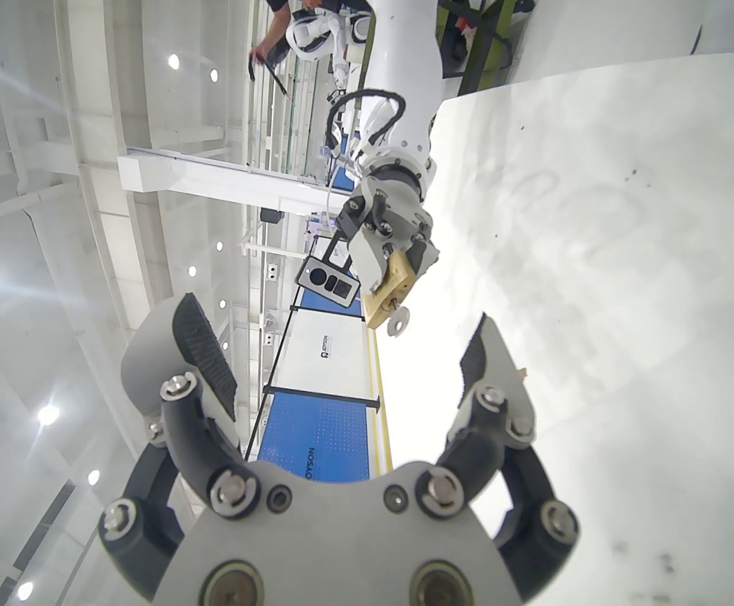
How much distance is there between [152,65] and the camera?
3.129 m

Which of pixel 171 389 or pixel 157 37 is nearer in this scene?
pixel 171 389

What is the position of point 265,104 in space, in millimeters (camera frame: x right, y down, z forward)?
(-1448, -3540, 4685)

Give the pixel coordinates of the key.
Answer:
(397, 322)

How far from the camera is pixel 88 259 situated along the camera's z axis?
3.444 m

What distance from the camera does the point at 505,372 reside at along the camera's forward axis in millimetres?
93

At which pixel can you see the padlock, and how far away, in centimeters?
(390, 287), 16.5 centimeters

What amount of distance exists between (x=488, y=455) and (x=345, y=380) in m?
2.954

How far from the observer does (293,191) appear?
441.2 cm

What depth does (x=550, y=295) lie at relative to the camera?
0.224m

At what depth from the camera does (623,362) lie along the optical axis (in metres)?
0.158

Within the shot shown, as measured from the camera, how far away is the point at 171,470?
7.5cm

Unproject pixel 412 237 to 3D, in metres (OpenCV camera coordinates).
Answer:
(0.048, -0.050, 0.201)

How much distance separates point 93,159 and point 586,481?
4551 millimetres

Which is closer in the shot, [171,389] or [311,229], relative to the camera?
[171,389]

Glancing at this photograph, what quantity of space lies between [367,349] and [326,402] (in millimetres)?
987

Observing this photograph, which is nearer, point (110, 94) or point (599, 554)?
point (599, 554)

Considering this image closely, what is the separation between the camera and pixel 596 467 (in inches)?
6.27

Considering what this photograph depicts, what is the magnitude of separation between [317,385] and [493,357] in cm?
283.1
